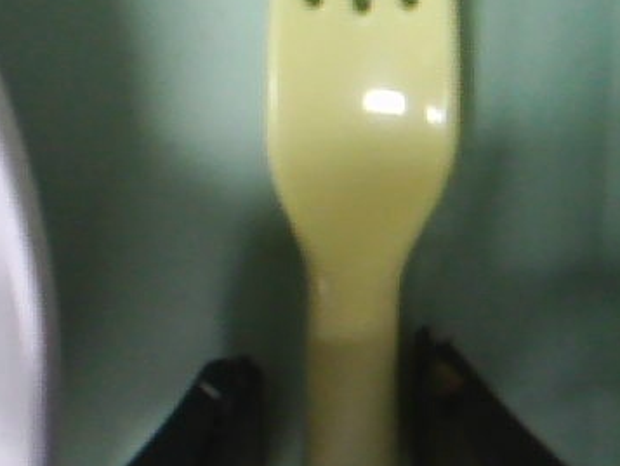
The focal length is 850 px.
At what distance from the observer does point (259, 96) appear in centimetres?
11.6

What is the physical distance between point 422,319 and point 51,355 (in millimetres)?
51

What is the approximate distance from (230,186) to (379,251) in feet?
0.078

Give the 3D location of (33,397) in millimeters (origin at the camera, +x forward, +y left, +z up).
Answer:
(100, 31, -19)

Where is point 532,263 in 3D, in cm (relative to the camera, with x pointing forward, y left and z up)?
(11.8, -3.1, -0.4)

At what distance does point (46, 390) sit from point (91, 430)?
37 millimetres

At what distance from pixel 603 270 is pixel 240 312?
0.051m

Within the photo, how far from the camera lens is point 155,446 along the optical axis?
90 mm

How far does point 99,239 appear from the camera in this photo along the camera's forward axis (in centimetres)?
12.5

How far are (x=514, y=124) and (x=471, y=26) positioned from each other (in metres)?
0.014

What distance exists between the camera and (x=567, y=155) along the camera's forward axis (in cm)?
11.3

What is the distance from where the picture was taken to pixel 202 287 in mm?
125

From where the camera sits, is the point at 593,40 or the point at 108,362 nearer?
the point at 593,40

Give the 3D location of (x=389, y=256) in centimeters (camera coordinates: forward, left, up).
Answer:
(11.2, -1.0, -0.3)

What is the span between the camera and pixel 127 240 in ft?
0.408

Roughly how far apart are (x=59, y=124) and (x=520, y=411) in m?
0.077

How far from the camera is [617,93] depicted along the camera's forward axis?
0.360ft

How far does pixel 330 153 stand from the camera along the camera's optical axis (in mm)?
109

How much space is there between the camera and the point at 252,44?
11.4 cm

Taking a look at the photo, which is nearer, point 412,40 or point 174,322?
point 412,40
